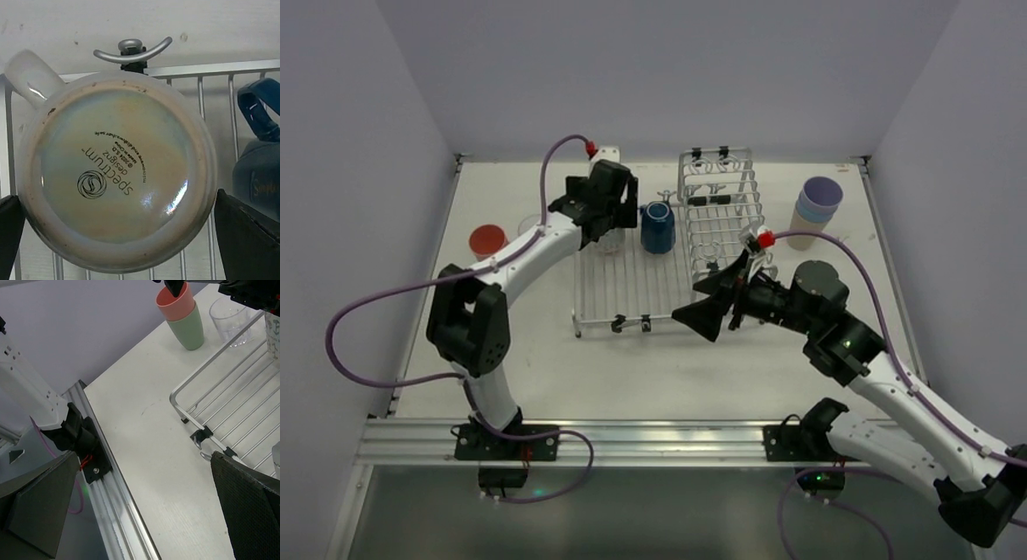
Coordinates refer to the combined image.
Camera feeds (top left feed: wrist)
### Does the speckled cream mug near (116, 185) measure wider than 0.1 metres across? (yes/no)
no

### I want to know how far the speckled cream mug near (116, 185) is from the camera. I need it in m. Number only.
0.131

